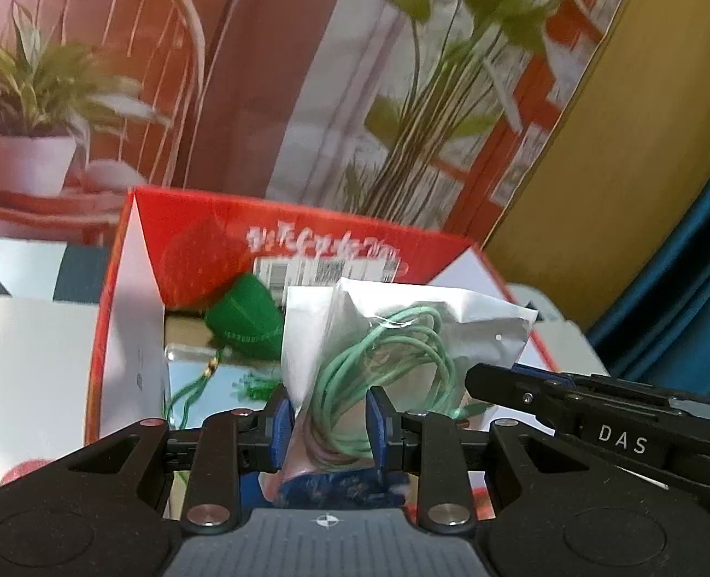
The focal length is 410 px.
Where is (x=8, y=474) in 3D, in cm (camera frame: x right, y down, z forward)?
(-21.9, 11.9, 16.8)

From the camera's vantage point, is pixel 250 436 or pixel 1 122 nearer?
pixel 250 436

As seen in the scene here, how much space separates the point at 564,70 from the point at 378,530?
607mm

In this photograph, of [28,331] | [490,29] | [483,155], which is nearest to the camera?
[28,331]

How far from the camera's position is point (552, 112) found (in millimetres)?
509

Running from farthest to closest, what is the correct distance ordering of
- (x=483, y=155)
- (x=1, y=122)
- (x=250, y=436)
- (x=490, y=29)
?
(x=483, y=155), (x=490, y=29), (x=1, y=122), (x=250, y=436)

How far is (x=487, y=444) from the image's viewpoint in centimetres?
9.0

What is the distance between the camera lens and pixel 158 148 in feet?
1.347

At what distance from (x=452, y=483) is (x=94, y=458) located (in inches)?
2.89

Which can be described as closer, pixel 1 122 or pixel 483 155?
pixel 1 122

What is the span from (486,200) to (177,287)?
0.477m

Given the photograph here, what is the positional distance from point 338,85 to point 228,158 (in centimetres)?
15.5

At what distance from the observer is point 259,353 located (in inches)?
11.60

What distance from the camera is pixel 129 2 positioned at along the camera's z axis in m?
0.279

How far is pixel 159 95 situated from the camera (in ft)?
1.206

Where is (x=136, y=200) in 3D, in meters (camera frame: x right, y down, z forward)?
(-0.142, -0.058, 0.237)

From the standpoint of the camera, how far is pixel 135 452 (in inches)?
2.85

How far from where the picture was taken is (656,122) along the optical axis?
1.511 feet

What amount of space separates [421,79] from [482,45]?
0.094m

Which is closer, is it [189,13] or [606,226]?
[189,13]

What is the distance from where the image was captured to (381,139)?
1.606ft

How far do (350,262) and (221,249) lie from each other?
0.340 ft

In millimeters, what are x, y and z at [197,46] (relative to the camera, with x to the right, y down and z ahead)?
(-157, -249, 342)
